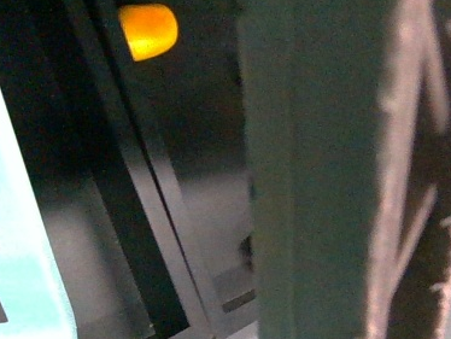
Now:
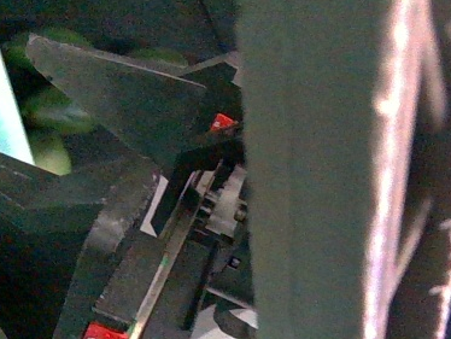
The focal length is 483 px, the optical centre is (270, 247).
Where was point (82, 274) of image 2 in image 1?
moved
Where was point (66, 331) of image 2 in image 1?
moved
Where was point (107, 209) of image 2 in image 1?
moved
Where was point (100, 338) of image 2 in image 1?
moved
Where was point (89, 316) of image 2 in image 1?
moved
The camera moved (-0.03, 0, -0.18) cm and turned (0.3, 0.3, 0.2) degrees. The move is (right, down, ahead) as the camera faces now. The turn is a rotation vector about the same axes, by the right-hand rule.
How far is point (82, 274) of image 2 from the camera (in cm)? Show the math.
Match in image 1: it moved, so can't triangulate
Estimated depth ≈ 9.2 cm
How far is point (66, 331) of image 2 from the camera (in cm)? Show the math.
Match in image 1: it moved, so can't triangulate
Estimated depth ≈ 9.7 cm
